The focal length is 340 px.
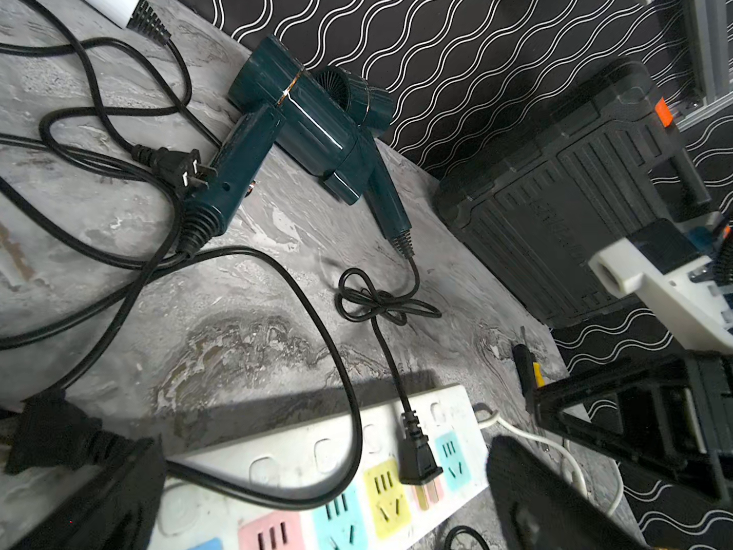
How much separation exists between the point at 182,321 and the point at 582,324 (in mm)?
781

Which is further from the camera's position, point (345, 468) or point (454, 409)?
point (454, 409)

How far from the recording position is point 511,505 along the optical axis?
96mm

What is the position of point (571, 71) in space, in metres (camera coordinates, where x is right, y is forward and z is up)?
(0.328, 0.589, 0.310)

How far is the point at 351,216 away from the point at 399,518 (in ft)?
0.869

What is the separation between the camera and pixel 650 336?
2.250 ft

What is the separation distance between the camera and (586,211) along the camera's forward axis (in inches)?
20.58

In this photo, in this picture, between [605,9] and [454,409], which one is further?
[605,9]

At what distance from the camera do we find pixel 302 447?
19.2 centimetres

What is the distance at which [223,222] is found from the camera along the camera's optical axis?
216 mm

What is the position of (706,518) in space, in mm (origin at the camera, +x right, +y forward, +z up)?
(512, 604, -348)

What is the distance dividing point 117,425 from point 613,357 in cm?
81.3

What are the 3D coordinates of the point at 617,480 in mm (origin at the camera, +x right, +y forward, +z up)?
(398, 618, -308)

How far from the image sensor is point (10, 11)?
0.623ft

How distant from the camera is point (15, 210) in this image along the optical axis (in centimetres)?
15.4

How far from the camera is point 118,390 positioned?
0.160 meters

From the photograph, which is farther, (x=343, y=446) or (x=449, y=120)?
(x=449, y=120)

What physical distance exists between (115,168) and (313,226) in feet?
0.553

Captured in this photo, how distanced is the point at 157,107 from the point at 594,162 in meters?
0.505

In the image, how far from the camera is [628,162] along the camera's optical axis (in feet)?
1.538

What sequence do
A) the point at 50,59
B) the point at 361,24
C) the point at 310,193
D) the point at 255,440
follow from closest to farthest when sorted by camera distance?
1. the point at 255,440
2. the point at 50,59
3. the point at 310,193
4. the point at 361,24

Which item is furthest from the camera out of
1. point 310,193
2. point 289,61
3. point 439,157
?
point 439,157

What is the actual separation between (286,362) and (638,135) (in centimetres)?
48.0
